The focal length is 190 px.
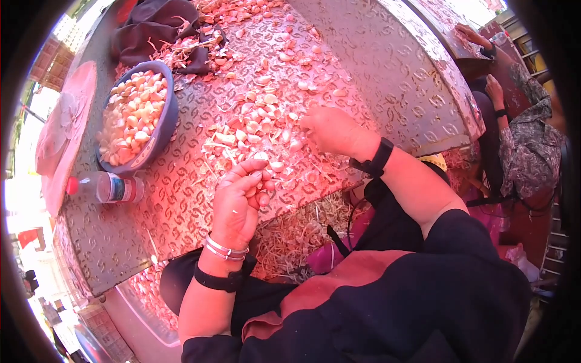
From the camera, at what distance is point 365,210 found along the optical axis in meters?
0.72

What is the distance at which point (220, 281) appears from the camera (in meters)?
0.22

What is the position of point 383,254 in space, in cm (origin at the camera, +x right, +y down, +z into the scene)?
(14.3, 10.0, 24.6)

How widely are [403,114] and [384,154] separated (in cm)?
11.7

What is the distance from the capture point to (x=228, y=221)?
0.736ft

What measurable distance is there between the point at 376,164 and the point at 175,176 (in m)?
0.41

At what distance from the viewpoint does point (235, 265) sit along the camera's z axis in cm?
24.0

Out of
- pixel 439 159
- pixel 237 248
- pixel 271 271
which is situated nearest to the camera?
pixel 237 248

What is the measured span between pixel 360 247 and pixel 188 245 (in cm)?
40.8

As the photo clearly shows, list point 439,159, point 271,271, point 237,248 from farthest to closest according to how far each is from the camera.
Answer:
point 271,271 > point 439,159 > point 237,248

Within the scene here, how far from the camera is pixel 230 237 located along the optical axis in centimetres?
22.9

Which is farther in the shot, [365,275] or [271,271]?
[271,271]

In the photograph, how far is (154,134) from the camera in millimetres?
271

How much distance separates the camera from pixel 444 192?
21.3 centimetres

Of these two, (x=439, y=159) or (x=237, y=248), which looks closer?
(x=237, y=248)

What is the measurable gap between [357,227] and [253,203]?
53.8 cm

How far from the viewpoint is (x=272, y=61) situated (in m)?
0.38

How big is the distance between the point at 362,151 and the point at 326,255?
0.45 m

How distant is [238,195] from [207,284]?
0.14 metres

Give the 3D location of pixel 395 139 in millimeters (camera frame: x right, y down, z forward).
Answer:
(225, -105, 340)

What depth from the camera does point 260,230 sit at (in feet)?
2.30

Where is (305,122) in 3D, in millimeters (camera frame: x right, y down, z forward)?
(29, -116, 312)
